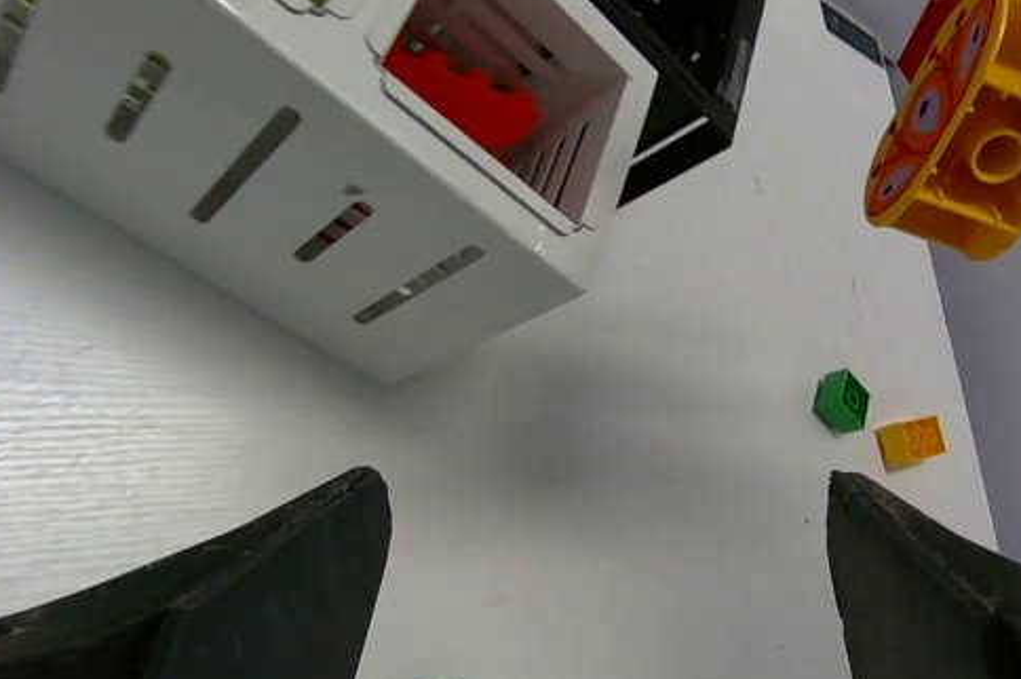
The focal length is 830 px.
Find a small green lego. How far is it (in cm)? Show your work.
Location: (840, 399)
Opposite edges: (821, 381), (864, 424)
Size in the image = sqrt((864 - 821)^2 + (424 - 381)^2) = 61 px
Physical size: about 4.2 cm
Depth = focal length * physical size / size in the image = 830 * 4.2 / 61 = 57.1 cm
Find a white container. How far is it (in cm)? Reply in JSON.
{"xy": [216, 112], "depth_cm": 22.3}
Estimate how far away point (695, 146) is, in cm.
34.1
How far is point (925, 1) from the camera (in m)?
0.79
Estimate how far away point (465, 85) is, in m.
0.28
